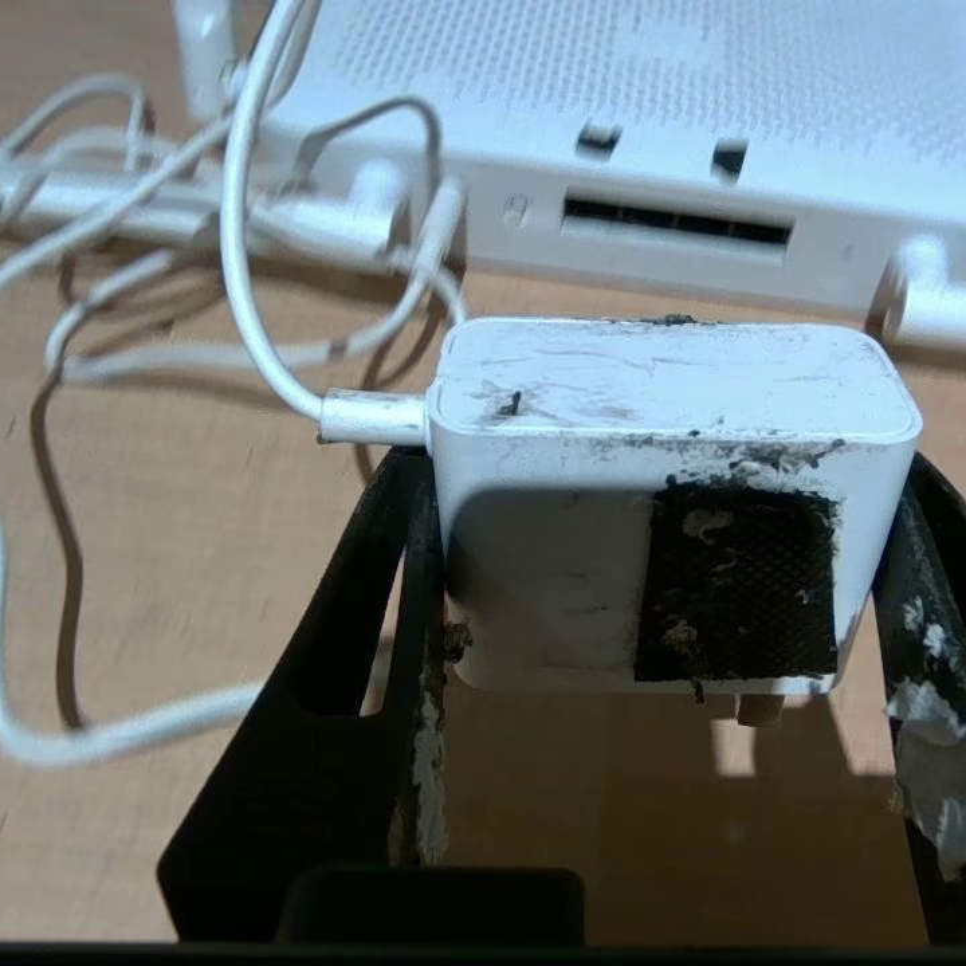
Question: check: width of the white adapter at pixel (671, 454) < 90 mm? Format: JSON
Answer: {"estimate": true}

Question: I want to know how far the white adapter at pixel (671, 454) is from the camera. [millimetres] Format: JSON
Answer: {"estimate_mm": 99}

